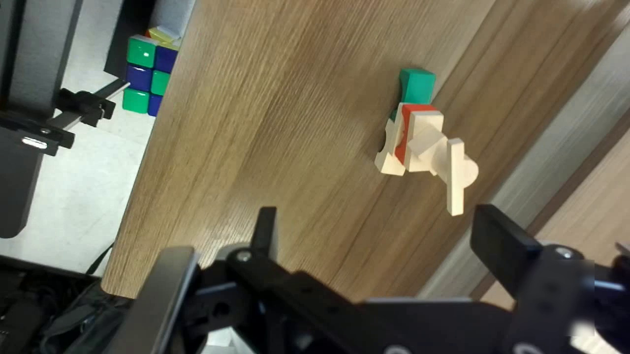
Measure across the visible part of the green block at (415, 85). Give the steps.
True span ~ 3.6 cm
Endpoints: (399, 85), (433, 87)
Span in pixels = sqrt((433 - 399)**2 + (87 - 85)**2) = 34 px
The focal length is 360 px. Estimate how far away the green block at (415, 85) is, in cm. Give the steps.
Distance from the camera = focal length * true span / span in pixels = 360 * 3.6 / 34 = 38.1 cm
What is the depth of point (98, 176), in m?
1.210
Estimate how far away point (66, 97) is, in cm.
38.9
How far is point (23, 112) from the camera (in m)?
0.353
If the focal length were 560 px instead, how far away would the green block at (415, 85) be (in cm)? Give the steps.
Distance from the camera = focal length * true span / span in pixels = 560 * 3.6 / 34 = 59.3 cm
